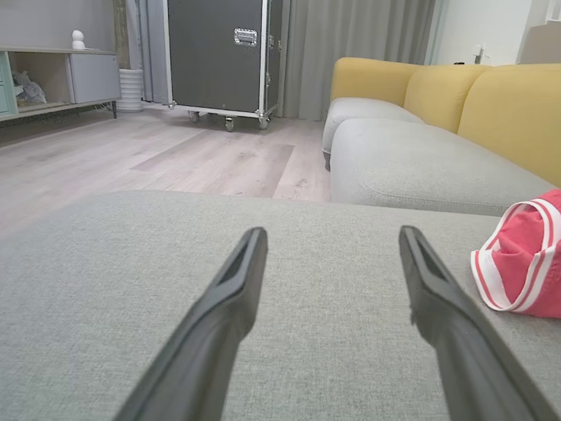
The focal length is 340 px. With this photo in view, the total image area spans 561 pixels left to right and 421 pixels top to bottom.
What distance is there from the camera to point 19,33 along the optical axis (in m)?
2.37

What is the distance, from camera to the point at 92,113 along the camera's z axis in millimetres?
3055

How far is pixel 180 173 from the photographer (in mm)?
1782

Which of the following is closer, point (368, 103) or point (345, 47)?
point (368, 103)

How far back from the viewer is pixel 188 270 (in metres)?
0.33

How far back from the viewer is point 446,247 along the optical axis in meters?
0.37

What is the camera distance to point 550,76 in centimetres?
96.9

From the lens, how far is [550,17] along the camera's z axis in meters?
1.50

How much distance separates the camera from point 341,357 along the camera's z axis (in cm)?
23.4

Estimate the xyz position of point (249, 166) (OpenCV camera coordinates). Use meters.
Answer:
(-0.171, -0.252, 1.978)

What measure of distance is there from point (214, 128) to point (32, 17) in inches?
53.37

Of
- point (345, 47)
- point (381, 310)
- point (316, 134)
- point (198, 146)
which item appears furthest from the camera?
point (345, 47)

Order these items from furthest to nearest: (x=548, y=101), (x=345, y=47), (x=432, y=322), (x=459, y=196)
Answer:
(x=345, y=47) → (x=548, y=101) → (x=459, y=196) → (x=432, y=322)

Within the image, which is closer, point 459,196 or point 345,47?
point 459,196

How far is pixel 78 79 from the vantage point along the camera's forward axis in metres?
2.43

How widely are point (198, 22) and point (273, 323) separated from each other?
272.6 centimetres

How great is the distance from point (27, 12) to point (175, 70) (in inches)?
37.48

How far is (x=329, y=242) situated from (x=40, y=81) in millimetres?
2746

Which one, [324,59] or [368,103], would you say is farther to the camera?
[324,59]

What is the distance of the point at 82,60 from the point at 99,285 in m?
2.65

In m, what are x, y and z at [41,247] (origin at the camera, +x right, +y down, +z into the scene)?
(-0.242, 0.037, 0.376)

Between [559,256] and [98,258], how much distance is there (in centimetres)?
41.2

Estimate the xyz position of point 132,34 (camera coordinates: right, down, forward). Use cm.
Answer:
(-139.7, -168.0, 340.7)
